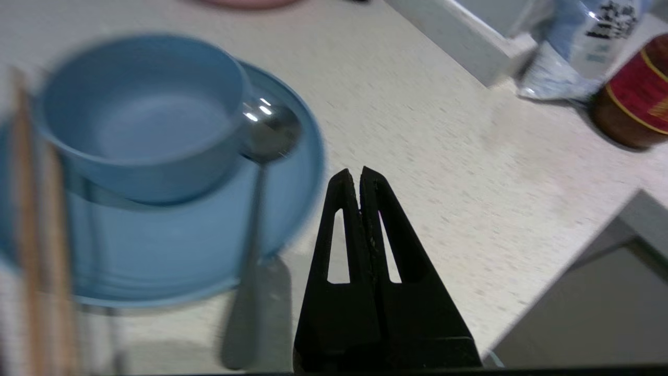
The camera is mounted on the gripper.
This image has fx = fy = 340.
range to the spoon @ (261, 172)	224 millimetres.
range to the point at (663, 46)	297 millimetres.
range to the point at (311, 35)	337 millimetres.
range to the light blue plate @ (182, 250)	193 millimetres.
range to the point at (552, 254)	247 millimetres.
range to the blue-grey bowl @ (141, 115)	231 millimetres.
